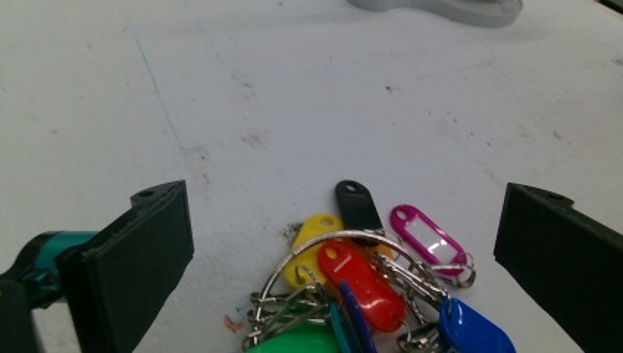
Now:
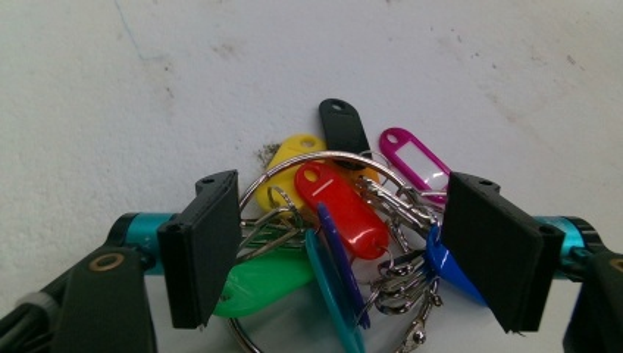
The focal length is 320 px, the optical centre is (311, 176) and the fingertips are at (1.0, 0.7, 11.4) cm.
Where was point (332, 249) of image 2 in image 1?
[354, 322]
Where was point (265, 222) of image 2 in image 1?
[294, 299]
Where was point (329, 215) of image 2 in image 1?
[350, 290]
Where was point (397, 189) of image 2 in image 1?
[409, 263]
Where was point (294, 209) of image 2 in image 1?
[319, 286]
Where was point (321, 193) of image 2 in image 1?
[341, 269]
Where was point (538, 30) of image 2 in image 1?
[524, 109]
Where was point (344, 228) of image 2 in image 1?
[364, 302]
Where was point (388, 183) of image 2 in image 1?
[400, 258]
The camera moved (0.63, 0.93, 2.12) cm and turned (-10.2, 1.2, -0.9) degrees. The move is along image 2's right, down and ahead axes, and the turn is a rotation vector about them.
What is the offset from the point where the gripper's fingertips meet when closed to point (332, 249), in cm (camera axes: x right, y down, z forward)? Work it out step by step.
Same point in image 1: (354, 322)
Lens distortion: small
With the camera's turn undone = (354, 322) rotated by (10.2, -1.2, 0.9) degrees = (343, 258)
Disparity in x = 343 - 332 = 11 px
Pixels from centre = 343 - 311 = 32 px
Depth = (focal length * move right - pixels from centre * move ahead) / disparity = (320 * 0.63 - 32 * 2.12) / 11 = (201.6 - 67.84) / 11 = 133.76 / 11 = 12.2 cm
Right of the camera = (x - centre x) * depth / focal length = (332 - 311) * 12.2 / 320 = 0.8 cm
Down from the camera = (y - centre y) * depth / focal length = (249 - 176) * 12.2 / 320 = 2.8 cm
From the fingertips = (right, down, depth) - fingertips = (0.8, 2.8, 12.2) - (1.0, 0.7, 11.4) = (-0.2, 2.1, 0.8) cm
Would the fingertips close on that exact spot? no
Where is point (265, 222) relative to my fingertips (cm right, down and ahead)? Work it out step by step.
Same point in image 1: (294, 299)
Lens distortion: small
With the camera's turn undone = (294, 299) rotated by (10.2, -1.2, 0.9) degrees = (287, 237)
Disparity in x = 287 - 265 = 22 px
Pixels from centre = 287 - 311 = -24 px
Depth = (focal length * move right - pixels from centre * move ahead) / disparity = (320 * 0.63 - (-24) * 2.12) / 22 = (201.6 - (-50.88)) / 22 = 252.48 / 22 = 11.5 cm
Right of the camera = (x - centre x) * depth / focal length = (265 - 311) * 11.5 / 320 = -1.7 cm
Down from the camera = (y - centre y) * depth / focal length = (222 - 176) * 11.5 / 320 = 1.7 cm
From the fingertips = (right, down, depth) - fingertips = (-1.7, 1.7, 11.5) - (1.0, 0.7, 11.4) = (-2.7, 1.0, 0.1) cm
Would the fingertips close on that exact spot? maybe
